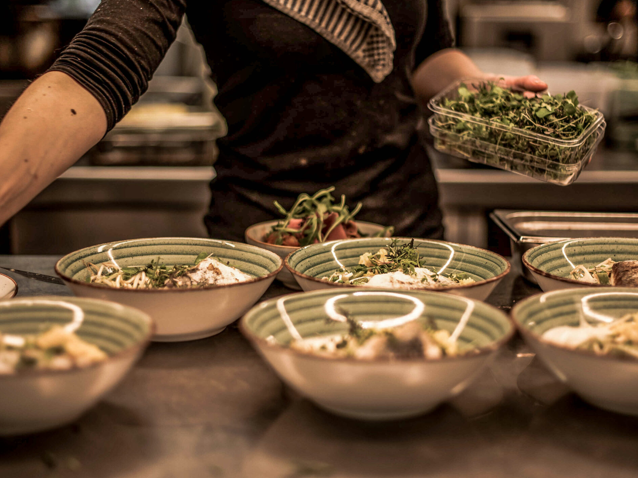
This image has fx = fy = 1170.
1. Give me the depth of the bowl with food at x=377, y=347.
~37.3 in
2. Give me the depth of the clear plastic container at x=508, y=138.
~50.5 in
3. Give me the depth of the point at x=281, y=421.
~38.1 in
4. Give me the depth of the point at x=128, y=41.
~47.9 in
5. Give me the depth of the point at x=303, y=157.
~60.2 in
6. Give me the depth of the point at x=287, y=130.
~59.6 in
